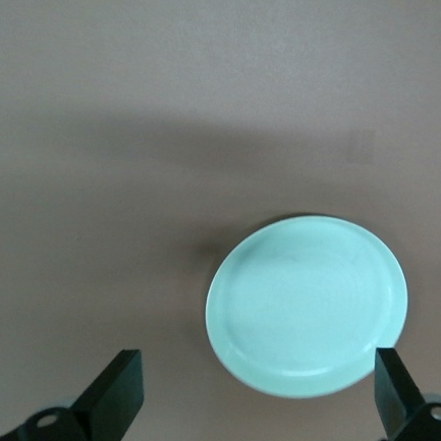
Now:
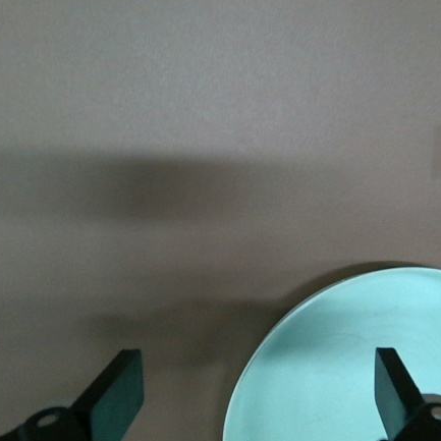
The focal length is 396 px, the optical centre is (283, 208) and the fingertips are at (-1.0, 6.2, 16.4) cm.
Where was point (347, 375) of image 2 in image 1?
[287, 281]
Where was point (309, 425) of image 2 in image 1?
[262, 311]
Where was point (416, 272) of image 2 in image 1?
[333, 220]
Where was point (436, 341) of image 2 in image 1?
[347, 268]
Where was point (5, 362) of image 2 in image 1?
[87, 250]
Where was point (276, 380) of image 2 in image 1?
[240, 279]
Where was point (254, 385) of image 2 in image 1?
[226, 281]
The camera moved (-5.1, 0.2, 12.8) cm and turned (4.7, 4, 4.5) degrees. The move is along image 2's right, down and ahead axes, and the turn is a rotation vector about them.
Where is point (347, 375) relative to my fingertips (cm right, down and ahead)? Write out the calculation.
In image 1: (287, 281)
Lens distortion: small
Corrected for the turn = (287, 281) rotated by (-4.7, -4, -4.5) degrees = (266, 316)
Shift in x = 266 - 347 = -81 px
Pixels from centre = 266 - 283 = -17 px
Depth = (focal length * move right - pixels from centre * move ahead) / shift = (396 * (-5.1) - (-17) * 12.8) / (-81) = (-2019.6 - (-217.6)) / (-81) = -1802 / (-81) = 22.2 cm
Right of the camera = (x - centre x) * depth / focal length = (347 - 283) * 22.2 / 396 = 3.6 cm
Down from the camera = (y - centre y) * depth / focal length = (375 - 208) * 22.2 / 396 = 9.4 cm
From the fingertips = (right, down, depth) - fingertips = (3.6, 9.4, 22.2) - (-1.0, 6.2, 16.4) = (4.6, 3.2, 5.8) cm
Between the fingers? no
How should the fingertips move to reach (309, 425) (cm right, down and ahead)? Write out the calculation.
In image 1: (262, 311)
Lens distortion: small
Corrected for the turn = (262, 311) rotated by (-4.7, -4, -4.5) degrees = (243, 350)
Shift in y = 350 - 425 = -75 px
Pixels from centre = 350 - 208 = 142 px
Depth = (focal length * move down - pixels from centre * move ahead) / shift = (396 * 0.2 - 142 * 12.8) / (-75) = (79.2 - 1817.6) / (-75) = -1738.4 / (-75) = 23.2 cm
Right of the camera = (x - centre x) * depth / focal length = (309 - 283) * 23.2 / 396 = 1.5 cm
Down from the camera = (y - centre y) * depth / focal length = (425 - 208) * 23.2 / 396 = 12.7 cm
From the fingertips = (right, down, depth) - fingertips = (1.5, 12.7, 23.2) - (-1.0, 6.2, 16.4) = (2.5, 6.5, 6.8) cm
Between the fingers? no
